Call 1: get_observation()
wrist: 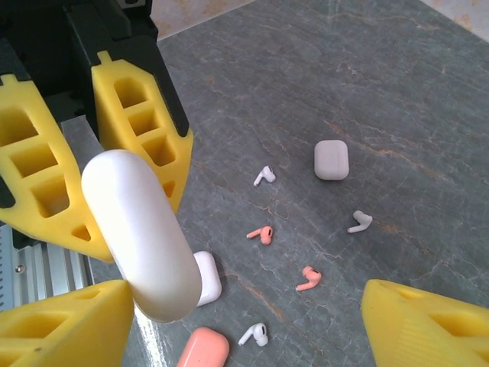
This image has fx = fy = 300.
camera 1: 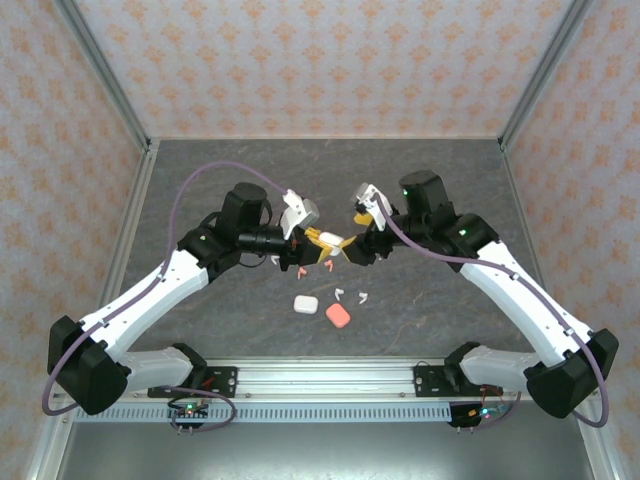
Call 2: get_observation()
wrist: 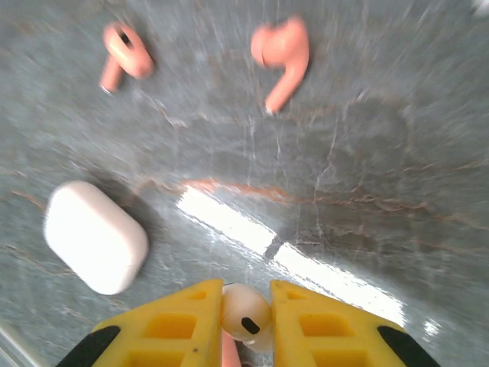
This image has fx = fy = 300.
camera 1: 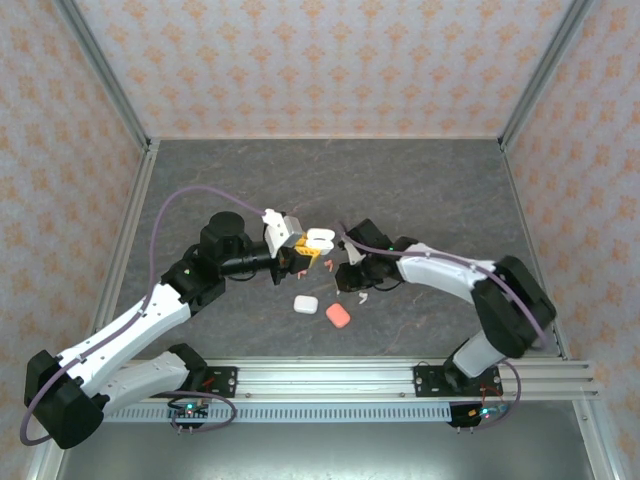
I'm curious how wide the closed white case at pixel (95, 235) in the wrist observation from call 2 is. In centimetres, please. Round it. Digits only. 4
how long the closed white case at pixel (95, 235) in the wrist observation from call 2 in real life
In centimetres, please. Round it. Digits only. 6
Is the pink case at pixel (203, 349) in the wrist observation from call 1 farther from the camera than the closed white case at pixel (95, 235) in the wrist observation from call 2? yes
